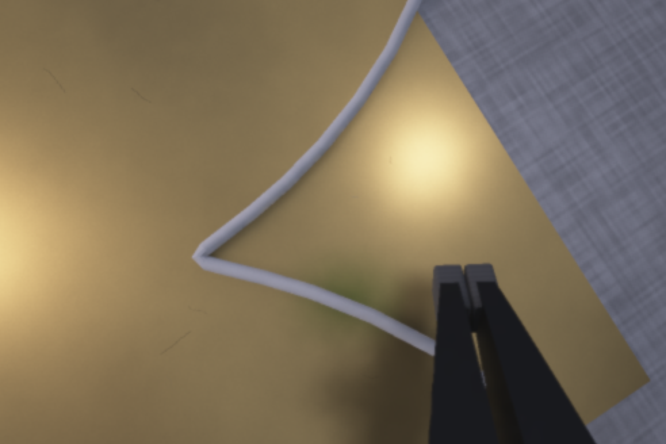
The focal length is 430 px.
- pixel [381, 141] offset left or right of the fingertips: Left 23 millimeters
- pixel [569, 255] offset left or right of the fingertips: Right 52 millimeters
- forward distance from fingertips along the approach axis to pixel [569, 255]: 35 millimeters
